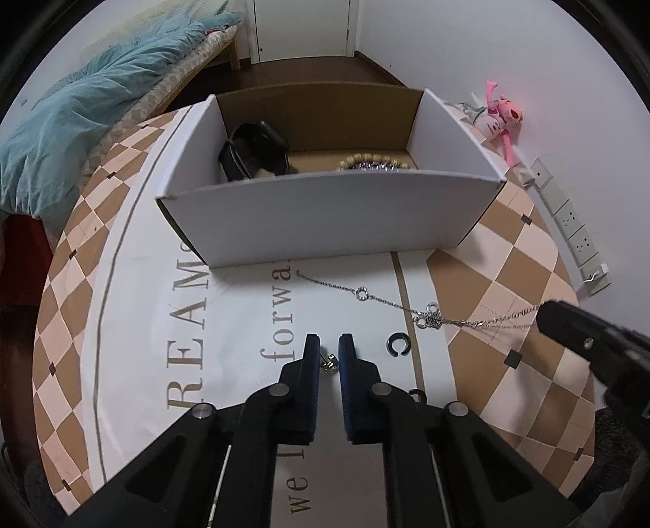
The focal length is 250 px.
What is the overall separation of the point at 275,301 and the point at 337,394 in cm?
6.4

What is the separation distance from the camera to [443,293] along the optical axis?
0.151 meters

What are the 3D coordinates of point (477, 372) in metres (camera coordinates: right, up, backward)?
(0.095, -0.060, -0.127)

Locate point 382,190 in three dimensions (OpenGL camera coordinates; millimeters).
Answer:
(26, 39, -108)

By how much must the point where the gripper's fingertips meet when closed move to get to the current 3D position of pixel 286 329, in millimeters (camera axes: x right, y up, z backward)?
(-23, 4, -8)

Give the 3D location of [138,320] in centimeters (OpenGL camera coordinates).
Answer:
(-13.1, -3.1, -13.5)

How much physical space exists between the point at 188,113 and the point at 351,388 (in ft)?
1.283

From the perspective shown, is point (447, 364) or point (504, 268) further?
point (504, 268)

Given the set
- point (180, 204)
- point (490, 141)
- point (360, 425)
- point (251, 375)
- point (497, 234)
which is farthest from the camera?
point (490, 141)

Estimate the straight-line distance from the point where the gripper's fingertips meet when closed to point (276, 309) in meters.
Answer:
0.036

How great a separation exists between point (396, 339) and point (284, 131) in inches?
7.21

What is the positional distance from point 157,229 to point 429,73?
1.383 meters

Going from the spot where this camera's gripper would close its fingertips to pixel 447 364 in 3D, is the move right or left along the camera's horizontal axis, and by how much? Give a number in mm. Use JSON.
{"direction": "right", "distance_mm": 73}

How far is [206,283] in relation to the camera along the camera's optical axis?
0.491ft

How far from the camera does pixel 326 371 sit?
128 mm

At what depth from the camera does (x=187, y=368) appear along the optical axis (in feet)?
0.409

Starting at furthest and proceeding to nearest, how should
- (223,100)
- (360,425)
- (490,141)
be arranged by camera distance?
(490,141) → (223,100) → (360,425)

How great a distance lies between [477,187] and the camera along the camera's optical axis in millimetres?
107

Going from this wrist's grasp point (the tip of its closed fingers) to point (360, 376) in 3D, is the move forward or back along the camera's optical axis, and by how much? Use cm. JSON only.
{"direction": "back", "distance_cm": 4.3}

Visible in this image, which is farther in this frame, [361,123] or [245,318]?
[361,123]

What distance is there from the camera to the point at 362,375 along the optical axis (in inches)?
3.48

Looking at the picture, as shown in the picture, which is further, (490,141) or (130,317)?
(490,141)

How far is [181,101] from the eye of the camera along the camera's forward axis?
1.195 meters

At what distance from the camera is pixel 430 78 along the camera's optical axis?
2.909 feet

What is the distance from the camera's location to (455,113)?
0.894ft

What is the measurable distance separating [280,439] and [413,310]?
0.357 feet

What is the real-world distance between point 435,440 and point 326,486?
0.255ft
